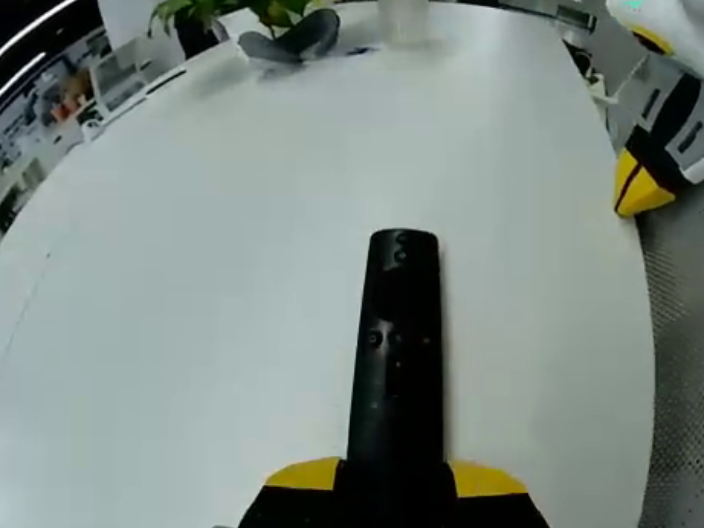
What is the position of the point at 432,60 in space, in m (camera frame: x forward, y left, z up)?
(0.403, -0.107, 0.309)

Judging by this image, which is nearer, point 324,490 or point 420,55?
point 324,490

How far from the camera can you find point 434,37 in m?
0.51

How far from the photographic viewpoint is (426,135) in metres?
0.26

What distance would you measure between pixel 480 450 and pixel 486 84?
0.39m

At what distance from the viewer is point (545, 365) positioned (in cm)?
13.0

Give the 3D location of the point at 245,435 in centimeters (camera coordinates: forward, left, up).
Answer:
(13.3, 5.4, -7.9)

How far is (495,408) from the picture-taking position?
123mm

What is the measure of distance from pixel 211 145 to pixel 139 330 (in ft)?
0.71

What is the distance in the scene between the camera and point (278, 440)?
0.427 ft

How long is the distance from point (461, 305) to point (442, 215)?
6.6 centimetres

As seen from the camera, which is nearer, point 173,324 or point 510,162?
point 173,324

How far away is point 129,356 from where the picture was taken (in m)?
0.17

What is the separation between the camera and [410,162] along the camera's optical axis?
0.24 m

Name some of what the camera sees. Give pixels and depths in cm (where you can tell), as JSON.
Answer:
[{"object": "slim black remote control", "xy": [396, 367], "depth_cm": 11.5}, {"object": "big round white table", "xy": [199, 257], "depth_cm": 21.1}, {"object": "translucent plastic cup", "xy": [402, 8]}, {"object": "dark grey pot", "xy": [303, 38], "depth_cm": 46.2}]

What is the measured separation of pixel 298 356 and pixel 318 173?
14.7 centimetres

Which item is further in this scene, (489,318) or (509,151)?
(509,151)

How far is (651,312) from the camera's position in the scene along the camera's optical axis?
133 mm
